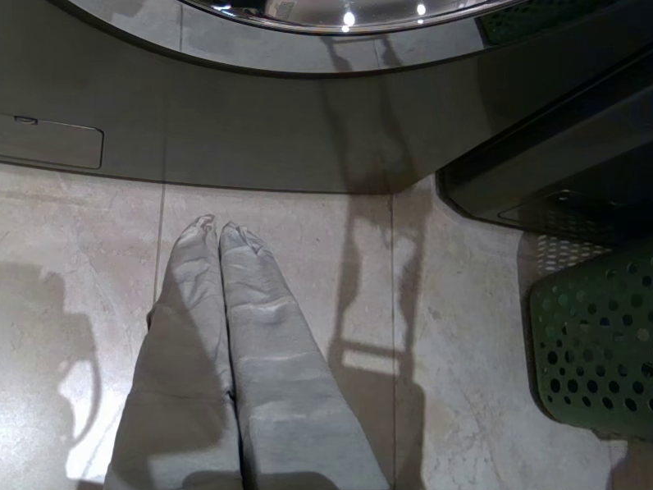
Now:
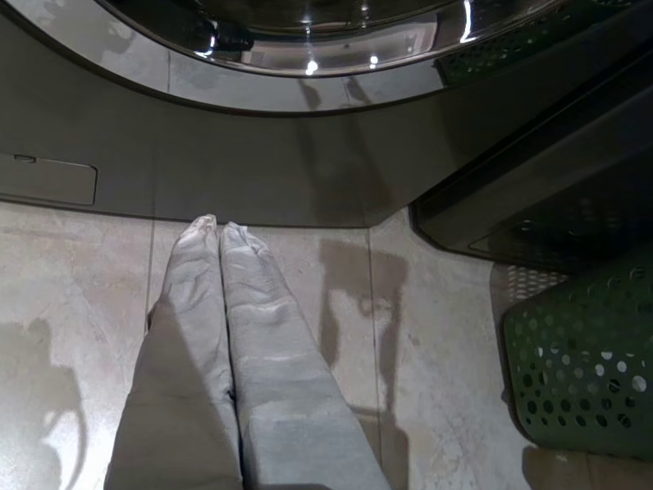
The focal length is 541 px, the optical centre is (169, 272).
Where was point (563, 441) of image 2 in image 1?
[585, 421]
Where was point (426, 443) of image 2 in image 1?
[441, 419]
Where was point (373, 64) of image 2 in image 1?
[420, 17]
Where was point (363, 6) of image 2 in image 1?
out of view
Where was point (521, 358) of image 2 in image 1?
[547, 334]
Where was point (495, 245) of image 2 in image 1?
[526, 213]
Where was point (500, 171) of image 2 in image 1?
[540, 136]
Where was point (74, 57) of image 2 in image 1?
[75, 10]
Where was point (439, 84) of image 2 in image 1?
[479, 44]
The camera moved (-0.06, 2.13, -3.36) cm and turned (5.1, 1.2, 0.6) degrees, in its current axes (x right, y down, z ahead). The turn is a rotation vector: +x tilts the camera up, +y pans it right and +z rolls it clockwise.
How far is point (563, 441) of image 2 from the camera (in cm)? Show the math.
Same point in image 1: (585, 421)
Lens distortion: small
Corrected for the turn = (585, 421) rotated by (-5.1, -1.2, -0.6) degrees = (581, 467)
Disparity in y = 467 - 441 = 26 px
Pixels from centre = 467 - 272 = 195 px
Depth = (focal length * move down - pixels from centre * move ahead) / disparity = (541 * 2.13 - 195 * (-3.36)) / 26 = (1152.33 - (-655.2)) / 26 = 1807.53 / 26 = 69.5 cm
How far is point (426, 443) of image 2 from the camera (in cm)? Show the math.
Same point in image 1: (441, 419)
Lens distortion: small
Corrected for the turn = (441, 419) rotated by (-5.1, -1.2, -0.6) degrees = (436, 467)
Disparity in y = 467 - 443 = 24 px
Pixels from centre = 467 - 272 = 195 px
Depth = (focal length * move down - pixels from centre * move ahead) / disparity = (541 * 2.13 - 195 * (-3.36)) / 24 = (1152.33 - (-655.2)) / 24 = 1807.53 / 24 = 75.3 cm
